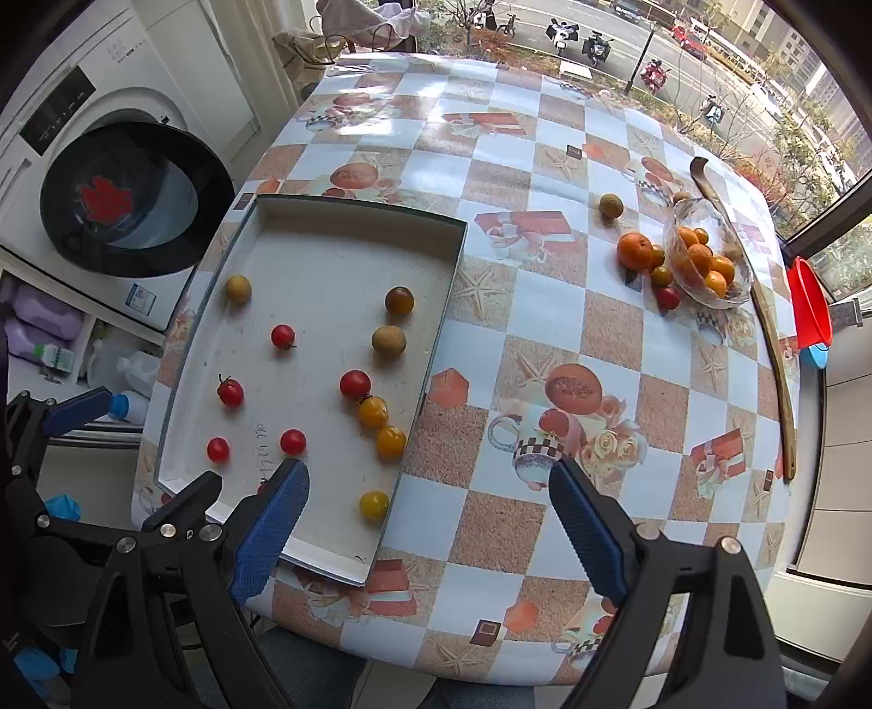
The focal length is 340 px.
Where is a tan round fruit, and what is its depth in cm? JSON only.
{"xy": [388, 341], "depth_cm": 24.3}
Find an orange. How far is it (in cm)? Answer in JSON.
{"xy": [634, 247], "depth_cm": 25.3}
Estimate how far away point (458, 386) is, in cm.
26.0
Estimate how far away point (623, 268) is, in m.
0.279
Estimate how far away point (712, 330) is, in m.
0.265
